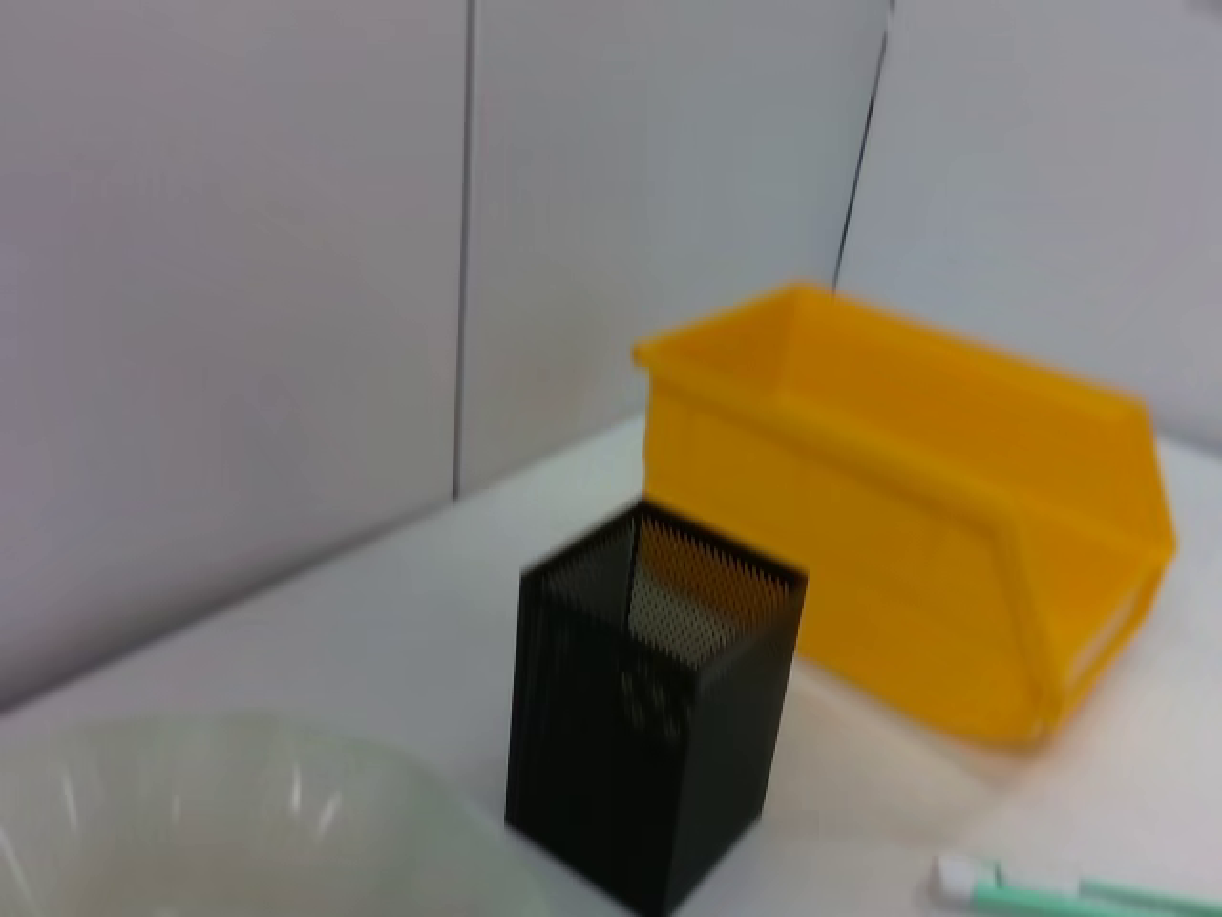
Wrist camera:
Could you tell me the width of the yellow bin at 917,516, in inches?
9.9 in
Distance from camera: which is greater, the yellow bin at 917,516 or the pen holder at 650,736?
the yellow bin
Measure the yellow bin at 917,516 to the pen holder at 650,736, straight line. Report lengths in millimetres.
160 mm
